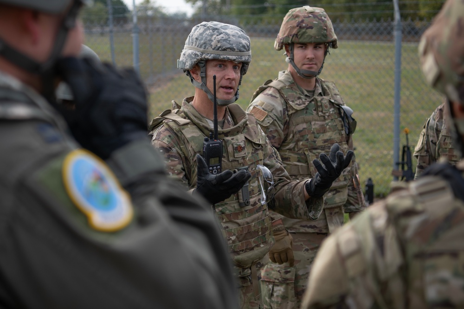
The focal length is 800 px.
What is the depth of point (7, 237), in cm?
146.6
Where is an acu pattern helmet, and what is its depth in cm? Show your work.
Pixel: (215, 49)
Edge pixels: (183, 71), (245, 33)
Apparent size = √((245 - 183)² + (71 - 33)²) = 73 px
True size ≈ 24.2 cm
Distance = focal length × true size / apparent size = 800 × 24.2 / 73 = 265.2 cm
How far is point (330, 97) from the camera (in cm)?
337.4
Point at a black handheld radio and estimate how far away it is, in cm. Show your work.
Pixel: (214, 143)
Edge pixels: (213, 173), (214, 75)
Apparent size = √((214 - 213)² + (173 - 75)²) = 98 px
True size ≈ 30.8 cm
Distance = focal length × true size / apparent size = 800 × 30.8 / 98 = 251.4 cm
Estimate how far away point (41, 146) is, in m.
1.497
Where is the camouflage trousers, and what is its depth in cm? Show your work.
Pixel: (289, 277)
Edge pixels: (268, 308), (316, 233)
Apparent size = √((316 - 268)² + (308 - 233)²) = 89 px
True size ≈ 35.0 cm
Distance = focal length × true size / apparent size = 800 × 35.0 / 89 = 314.6 cm
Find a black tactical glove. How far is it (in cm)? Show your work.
Pixel: (104, 105)
Edge pixels: (74, 57), (126, 143)
Apparent size = √((126 - 74)² + (143 - 57)²) = 100 px
True size ≈ 20.1 cm
Distance = focal length × true size / apparent size = 800 × 20.1 / 100 = 160.8 cm
